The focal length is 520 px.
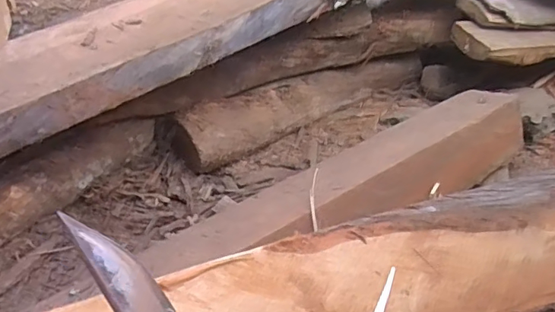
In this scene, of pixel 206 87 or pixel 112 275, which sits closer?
pixel 112 275

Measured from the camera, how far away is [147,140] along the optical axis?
1.580 meters

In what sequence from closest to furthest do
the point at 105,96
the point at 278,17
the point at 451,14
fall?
the point at 105,96, the point at 278,17, the point at 451,14

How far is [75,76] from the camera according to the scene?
1106 millimetres

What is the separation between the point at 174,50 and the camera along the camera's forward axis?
120.3 centimetres

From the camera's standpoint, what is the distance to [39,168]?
1.359 meters

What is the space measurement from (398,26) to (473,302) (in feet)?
3.982

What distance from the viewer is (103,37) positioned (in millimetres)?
1247

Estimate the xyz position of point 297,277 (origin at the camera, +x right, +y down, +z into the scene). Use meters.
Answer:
(0.031, 0.184, 0.786)

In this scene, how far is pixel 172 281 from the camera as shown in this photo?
72.8 centimetres

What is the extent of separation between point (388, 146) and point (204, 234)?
555 millimetres

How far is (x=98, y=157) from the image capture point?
1.476 m

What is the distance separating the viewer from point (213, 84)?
1.597 m

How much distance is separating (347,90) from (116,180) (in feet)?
2.859

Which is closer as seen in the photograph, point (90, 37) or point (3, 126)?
point (3, 126)

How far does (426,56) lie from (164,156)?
1.191 m

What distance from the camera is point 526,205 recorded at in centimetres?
97.9

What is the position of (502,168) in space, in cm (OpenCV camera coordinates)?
(67.4, 3.7, 154.5)

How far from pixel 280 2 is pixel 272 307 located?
0.869m

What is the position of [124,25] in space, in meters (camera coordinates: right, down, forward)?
(-0.383, -0.326, 1.293)

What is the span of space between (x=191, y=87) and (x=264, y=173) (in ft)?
1.127

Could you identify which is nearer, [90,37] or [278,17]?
[90,37]

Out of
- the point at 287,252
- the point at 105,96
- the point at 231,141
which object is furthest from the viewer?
the point at 231,141
